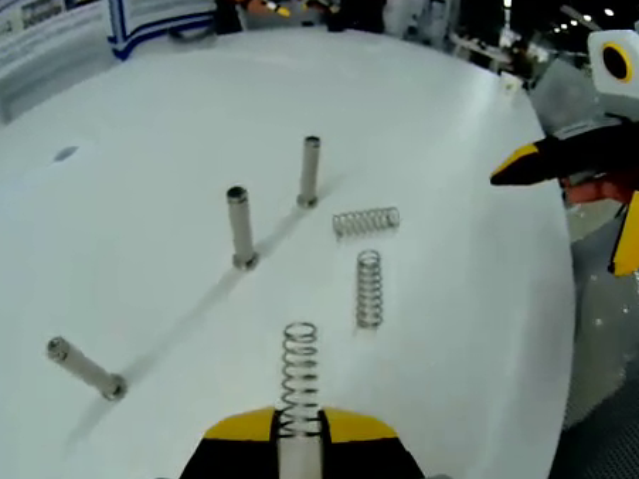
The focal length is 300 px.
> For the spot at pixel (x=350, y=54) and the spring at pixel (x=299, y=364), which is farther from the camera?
I think the spot at pixel (x=350, y=54).
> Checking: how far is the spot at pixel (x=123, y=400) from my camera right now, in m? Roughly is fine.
0.12 meters.
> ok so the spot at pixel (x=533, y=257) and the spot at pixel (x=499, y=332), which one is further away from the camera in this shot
The more distant is the spot at pixel (x=533, y=257).
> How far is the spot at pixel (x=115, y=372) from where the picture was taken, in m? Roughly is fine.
Maybe 0.13 meters.
